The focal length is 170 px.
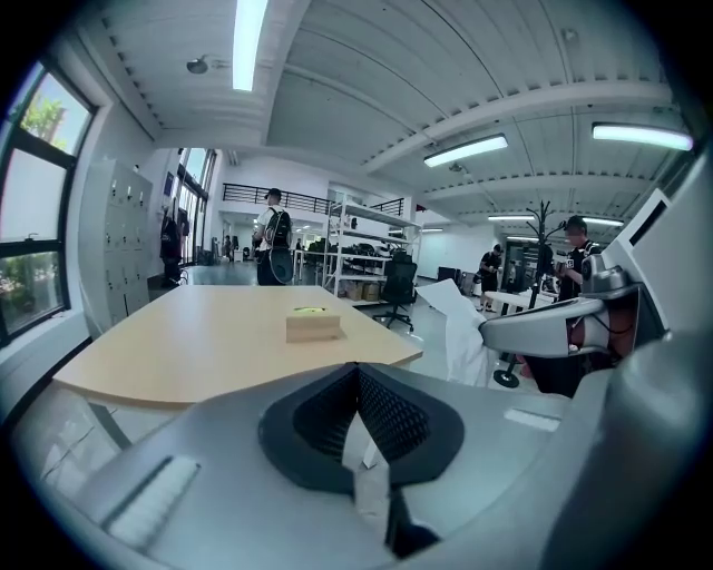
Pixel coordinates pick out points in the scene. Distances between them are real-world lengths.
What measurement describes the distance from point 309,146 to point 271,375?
3.313 meters

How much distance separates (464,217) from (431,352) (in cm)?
479.6

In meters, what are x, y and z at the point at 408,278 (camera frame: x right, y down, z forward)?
(0.851, -0.076, 2.632)

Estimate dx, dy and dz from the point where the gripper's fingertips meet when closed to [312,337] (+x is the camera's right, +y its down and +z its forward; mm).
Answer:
(-139, 112, 379)

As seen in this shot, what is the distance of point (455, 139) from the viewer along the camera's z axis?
1.726m

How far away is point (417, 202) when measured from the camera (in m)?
3.939

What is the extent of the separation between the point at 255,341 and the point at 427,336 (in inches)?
92.22

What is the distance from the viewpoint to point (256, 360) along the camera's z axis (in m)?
0.351

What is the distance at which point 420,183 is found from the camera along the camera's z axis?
135.66 inches

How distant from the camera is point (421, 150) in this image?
87.79 inches

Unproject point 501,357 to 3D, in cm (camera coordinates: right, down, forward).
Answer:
(178.8, 91.1, 156.7)

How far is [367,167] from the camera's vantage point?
2.881 m

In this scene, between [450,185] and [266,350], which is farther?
[450,185]

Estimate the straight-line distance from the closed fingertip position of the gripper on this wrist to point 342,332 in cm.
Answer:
46.5

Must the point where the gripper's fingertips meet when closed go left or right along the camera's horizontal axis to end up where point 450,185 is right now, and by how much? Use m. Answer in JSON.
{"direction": "right", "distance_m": 2.185}

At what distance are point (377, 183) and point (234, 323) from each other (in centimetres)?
383.6

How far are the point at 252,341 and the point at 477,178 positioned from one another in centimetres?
419.2

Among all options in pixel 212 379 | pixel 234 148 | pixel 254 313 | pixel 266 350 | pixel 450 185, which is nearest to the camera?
pixel 212 379

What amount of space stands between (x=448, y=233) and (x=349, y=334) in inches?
233.25

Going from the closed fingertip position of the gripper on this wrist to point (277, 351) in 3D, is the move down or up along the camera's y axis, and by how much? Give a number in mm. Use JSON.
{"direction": "down", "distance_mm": 126}

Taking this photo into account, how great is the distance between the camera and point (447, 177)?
2.933 metres

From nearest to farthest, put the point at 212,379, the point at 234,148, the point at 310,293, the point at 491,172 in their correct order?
the point at 212,379
the point at 310,293
the point at 234,148
the point at 491,172

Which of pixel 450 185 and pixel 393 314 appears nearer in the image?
pixel 393 314

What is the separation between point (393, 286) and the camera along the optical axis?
2.621m

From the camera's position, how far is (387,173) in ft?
10.549

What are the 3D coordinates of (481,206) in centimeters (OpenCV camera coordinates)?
(359.8, -220.3, 387.6)

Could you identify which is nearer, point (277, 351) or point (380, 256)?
point (277, 351)
